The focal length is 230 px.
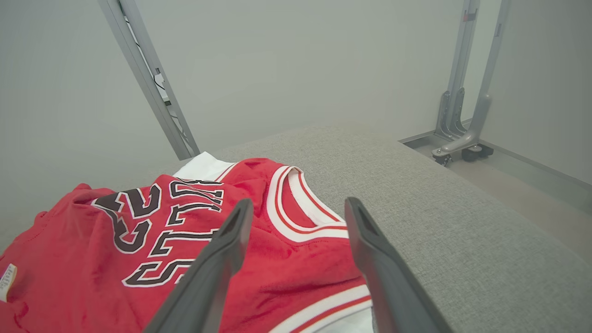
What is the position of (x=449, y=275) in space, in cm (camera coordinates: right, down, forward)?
(11.4, 8.1, 16.5)

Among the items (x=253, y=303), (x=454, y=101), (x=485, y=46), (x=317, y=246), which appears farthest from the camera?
(x=454, y=101)

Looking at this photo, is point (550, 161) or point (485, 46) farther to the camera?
point (485, 46)

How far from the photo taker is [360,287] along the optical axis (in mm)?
156

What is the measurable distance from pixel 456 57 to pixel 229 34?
2.591 ft

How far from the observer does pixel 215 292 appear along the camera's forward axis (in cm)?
6.4

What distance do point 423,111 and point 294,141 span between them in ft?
2.348

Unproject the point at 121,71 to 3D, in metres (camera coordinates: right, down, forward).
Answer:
(-0.429, -0.233, 0.544)

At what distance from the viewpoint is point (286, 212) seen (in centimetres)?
23.8

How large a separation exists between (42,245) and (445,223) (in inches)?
15.59

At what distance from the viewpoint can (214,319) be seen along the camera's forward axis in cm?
6.4

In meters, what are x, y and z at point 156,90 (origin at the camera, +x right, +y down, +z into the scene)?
(-0.368, -0.200, 0.592)

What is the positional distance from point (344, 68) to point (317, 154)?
48.1 cm

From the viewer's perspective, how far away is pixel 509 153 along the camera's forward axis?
0.719 metres

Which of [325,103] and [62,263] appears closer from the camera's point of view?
[62,263]

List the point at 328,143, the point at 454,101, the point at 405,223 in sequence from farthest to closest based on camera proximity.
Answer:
the point at 454,101 → the point at 328,143 → the point at 405,223

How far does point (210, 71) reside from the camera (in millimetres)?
615

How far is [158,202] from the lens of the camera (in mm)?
241

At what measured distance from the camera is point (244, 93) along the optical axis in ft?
2.185

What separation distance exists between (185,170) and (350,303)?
0.268 metres

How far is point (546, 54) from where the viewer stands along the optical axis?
0.545 m

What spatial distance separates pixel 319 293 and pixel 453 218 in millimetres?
147

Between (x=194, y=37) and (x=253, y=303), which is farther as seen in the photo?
(x=194, y=37)
